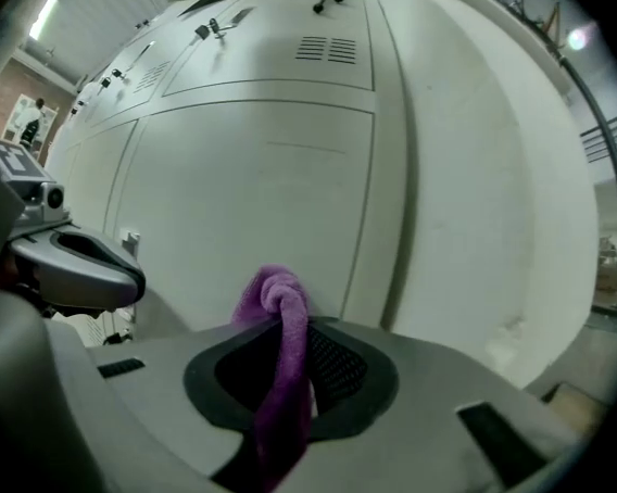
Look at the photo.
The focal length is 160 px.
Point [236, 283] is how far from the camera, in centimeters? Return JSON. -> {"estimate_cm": 11.7}
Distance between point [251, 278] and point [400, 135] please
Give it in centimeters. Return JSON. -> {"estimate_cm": 16.7}
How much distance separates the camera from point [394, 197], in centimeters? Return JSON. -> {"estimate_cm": 11.4}
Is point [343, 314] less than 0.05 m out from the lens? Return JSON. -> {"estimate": false}
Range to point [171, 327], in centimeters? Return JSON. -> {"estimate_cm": 11.9}
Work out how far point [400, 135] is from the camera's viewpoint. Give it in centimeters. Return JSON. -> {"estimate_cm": 11.2}
